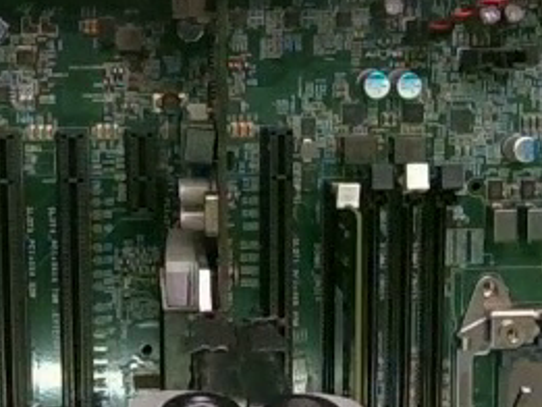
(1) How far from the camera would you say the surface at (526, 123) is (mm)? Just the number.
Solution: 260
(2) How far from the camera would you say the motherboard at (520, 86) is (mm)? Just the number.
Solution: 258
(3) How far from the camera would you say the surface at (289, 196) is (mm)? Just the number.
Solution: 250
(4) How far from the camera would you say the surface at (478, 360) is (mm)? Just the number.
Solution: 272
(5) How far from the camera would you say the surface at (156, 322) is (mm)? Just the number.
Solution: 255
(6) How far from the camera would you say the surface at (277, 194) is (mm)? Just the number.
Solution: 249
